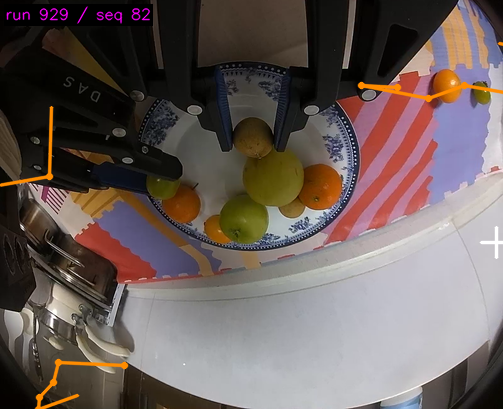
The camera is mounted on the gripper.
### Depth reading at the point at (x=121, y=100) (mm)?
60

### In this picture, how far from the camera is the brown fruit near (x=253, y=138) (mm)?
108

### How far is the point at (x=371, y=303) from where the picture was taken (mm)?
178

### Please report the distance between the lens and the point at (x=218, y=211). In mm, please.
217

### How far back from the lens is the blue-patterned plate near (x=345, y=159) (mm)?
158

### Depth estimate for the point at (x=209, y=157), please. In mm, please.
172

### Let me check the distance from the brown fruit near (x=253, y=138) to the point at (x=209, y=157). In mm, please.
76

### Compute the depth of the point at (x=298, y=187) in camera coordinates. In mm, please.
144

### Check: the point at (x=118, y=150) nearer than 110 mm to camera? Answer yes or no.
yes

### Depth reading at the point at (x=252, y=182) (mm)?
144

